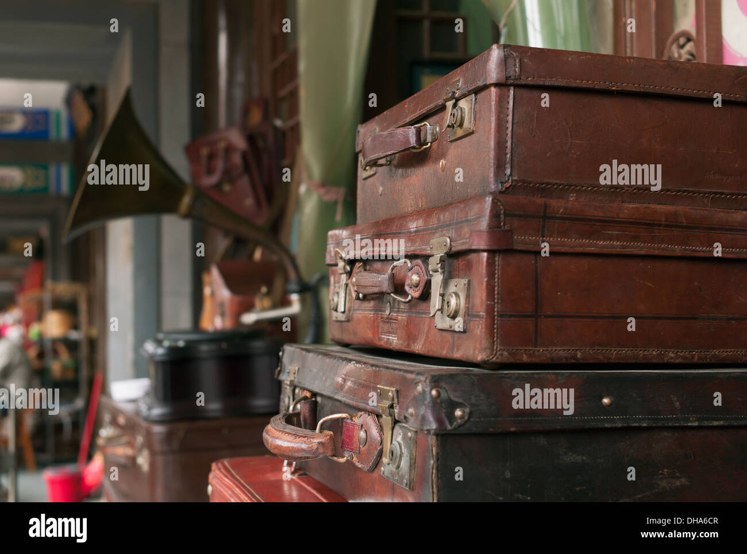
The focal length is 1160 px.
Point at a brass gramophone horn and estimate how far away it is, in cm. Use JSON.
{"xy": [157, 192], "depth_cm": 218.6}
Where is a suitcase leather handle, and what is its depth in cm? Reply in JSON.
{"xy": [397, 142], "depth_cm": 130.4}
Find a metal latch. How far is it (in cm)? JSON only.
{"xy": [446, 289], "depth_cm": 120.8}
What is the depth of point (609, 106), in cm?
121.1
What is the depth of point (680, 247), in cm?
120.7
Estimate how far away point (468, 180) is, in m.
1.219
